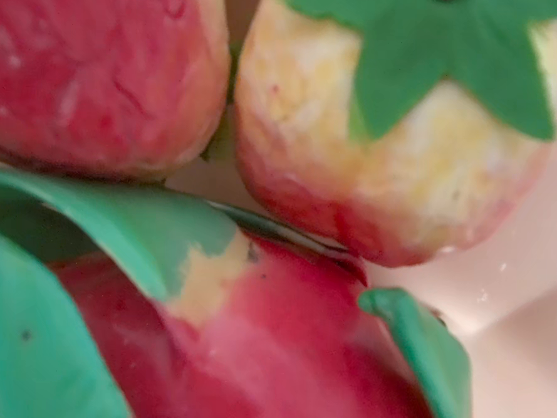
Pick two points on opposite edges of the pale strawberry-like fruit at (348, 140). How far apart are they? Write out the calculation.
Physical size ≈ 5.2 cm
Edges: (236, 83), (502, 219)
Size in the image = √((502 − 236)² + (219 − 83)²) = 299 px
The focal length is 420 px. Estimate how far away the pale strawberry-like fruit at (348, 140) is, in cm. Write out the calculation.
Depth = focal length × physical size ÷ size in the image = 420 × 5.2 ÷ 299 = 7.3 cm
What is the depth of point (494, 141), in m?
0.065
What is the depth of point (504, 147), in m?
0.065
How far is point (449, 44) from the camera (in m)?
0.063
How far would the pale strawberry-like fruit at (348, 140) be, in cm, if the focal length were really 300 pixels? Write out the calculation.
Depth = focal length × physical size ÷ size in the image = 300 × 5.2 ÷ 299 = 5.2 cm
